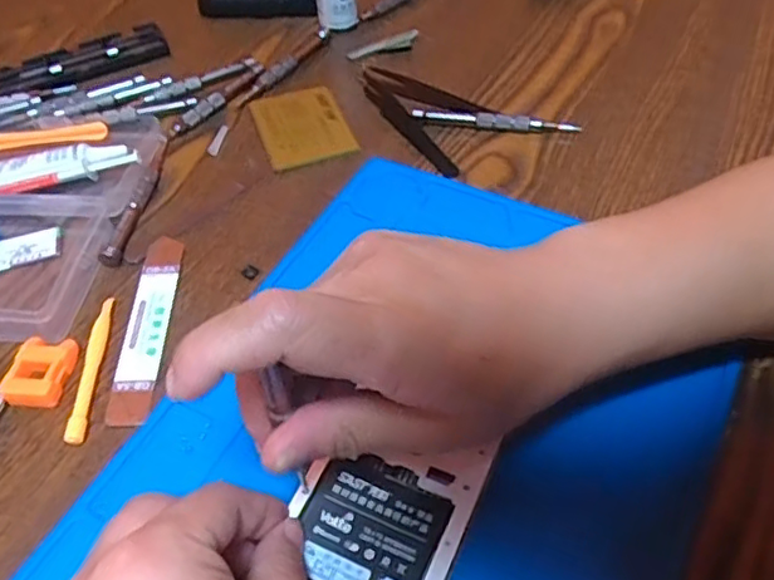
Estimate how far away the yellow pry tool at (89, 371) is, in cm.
34.6
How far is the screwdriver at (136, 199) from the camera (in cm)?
42.2
